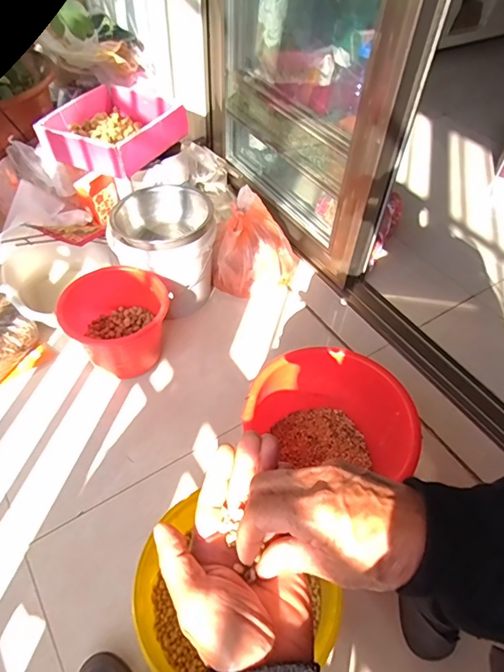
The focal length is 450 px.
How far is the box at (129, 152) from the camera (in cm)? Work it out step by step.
Edges: (53, 162), (164, 99)
Actual size ≈ 35.0 cm
Apparent size = √((164 - 53)² + (162 - 99)²) = 128 px
Depth = focal length × actual size / apparent size = 450 × 35.0 / 128 = 123.0 cm
